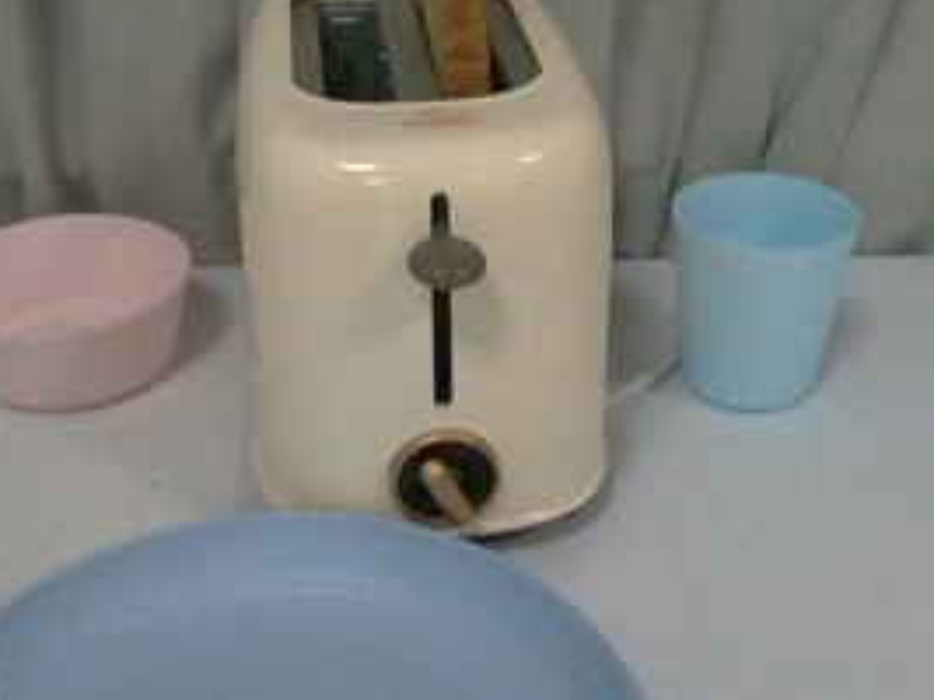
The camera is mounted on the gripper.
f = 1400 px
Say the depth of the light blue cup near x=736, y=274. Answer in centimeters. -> ~56 centimeters
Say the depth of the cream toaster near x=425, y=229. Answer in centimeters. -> ~45 centimeters
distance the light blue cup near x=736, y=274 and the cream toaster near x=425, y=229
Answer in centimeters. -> ~17 centimeters
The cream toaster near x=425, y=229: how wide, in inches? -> ~5 inches
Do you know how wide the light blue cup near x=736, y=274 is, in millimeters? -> ~64 millimeters
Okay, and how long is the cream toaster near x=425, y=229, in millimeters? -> ~190 millimeters
